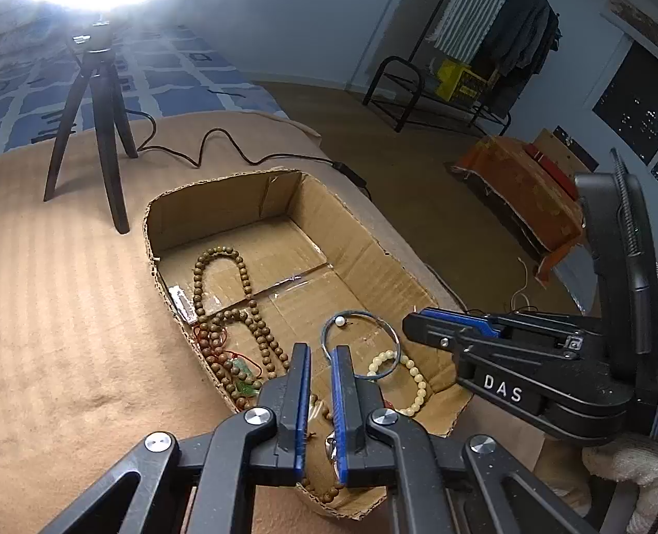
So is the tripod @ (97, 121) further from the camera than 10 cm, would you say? Yes.
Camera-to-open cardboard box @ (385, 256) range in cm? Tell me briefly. It's about 27.8 cm away.
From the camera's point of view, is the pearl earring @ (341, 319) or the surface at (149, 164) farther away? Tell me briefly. The farther one is the surface at (149, 164).
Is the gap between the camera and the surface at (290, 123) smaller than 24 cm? No.
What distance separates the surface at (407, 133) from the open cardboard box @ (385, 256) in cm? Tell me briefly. That's roughly 165.4 cm.
